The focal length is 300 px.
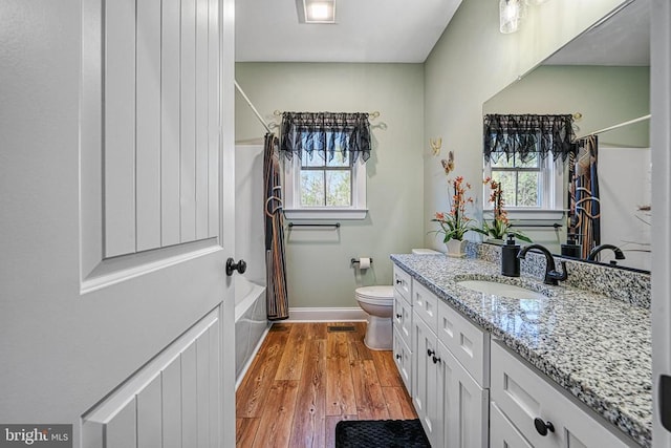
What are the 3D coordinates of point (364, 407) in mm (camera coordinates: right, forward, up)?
(166, 1712, -1058)

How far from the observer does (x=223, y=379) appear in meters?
0.98

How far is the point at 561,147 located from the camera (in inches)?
52.9

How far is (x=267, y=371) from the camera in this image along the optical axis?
210cm

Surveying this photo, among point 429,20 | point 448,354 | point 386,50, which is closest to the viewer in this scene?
point 448,354

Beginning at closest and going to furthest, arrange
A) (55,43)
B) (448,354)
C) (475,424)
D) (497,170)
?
(55,43) → (475,424) → (448,354) → (497,170)

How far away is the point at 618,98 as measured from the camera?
3.54 feet

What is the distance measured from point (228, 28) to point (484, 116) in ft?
5.29

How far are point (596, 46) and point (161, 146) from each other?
1587 millimetres

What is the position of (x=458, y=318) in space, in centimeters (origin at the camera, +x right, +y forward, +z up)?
(44, 106, -34)

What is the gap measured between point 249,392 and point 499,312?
1.61m

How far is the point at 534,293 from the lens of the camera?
1255 millimetres

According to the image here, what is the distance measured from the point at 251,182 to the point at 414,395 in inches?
88.2

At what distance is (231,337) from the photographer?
1065 mm

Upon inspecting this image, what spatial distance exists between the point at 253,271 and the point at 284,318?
0.55m

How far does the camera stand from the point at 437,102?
2748 mm

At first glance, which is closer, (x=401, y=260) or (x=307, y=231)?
(x=401, y=260)

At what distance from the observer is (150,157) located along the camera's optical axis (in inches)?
23.6

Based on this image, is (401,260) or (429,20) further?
(429,20)

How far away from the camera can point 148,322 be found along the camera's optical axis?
1.92 ft

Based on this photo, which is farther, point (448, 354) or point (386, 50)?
point (386, 50)

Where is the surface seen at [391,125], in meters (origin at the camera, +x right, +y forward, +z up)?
(0.58, 3.09, 1.03)

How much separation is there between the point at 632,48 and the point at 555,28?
405mm
